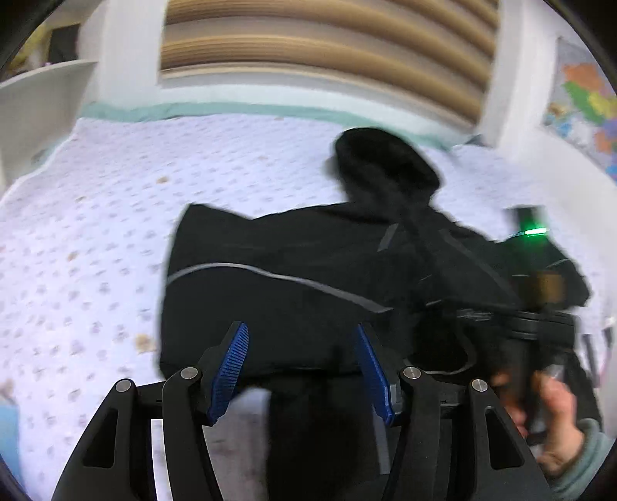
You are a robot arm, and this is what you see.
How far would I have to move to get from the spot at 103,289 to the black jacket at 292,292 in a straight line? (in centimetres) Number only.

25.6

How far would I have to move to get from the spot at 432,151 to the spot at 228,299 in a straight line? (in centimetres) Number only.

98.1

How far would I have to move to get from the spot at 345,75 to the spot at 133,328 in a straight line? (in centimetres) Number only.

92.9

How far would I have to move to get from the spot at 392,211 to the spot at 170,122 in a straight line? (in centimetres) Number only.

69.3

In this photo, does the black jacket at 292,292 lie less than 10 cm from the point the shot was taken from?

no

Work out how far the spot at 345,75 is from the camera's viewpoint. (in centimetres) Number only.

64.9

